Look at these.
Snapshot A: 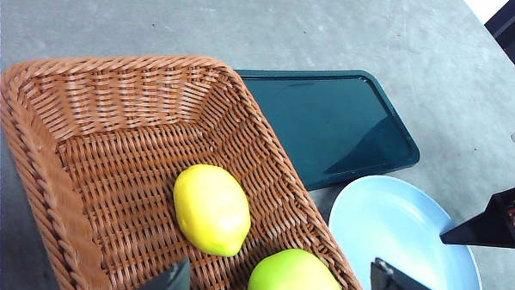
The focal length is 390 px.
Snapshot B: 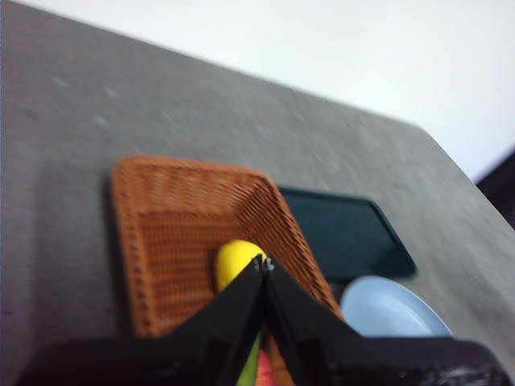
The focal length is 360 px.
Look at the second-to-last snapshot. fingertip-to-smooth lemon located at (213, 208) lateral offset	0.051 m to the left
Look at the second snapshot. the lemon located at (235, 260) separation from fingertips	0.217 m
